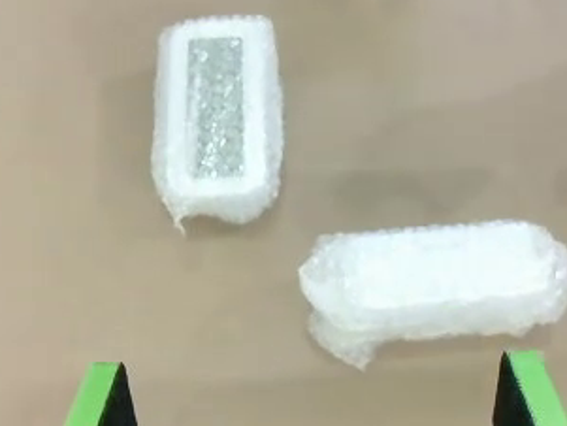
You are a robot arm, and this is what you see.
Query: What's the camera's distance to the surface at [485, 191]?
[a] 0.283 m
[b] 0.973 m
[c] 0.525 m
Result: [c] 0.525 m
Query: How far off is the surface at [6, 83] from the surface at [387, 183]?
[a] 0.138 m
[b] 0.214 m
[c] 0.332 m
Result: [c] 0.332 m
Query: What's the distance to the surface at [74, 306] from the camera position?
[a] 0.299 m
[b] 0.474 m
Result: [b] 0.474 m
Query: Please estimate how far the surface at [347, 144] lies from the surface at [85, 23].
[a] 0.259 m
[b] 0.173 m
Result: [a] 0.259 m
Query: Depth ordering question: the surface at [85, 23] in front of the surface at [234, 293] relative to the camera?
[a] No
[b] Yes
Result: [a] No
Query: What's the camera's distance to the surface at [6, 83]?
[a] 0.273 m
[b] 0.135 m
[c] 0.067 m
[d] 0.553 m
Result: [d] 0.553 m
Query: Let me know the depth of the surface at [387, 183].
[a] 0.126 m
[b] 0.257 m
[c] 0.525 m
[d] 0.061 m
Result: [c] 0.525 m
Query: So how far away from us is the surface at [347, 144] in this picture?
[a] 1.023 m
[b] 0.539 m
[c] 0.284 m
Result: [b] 0.539 m
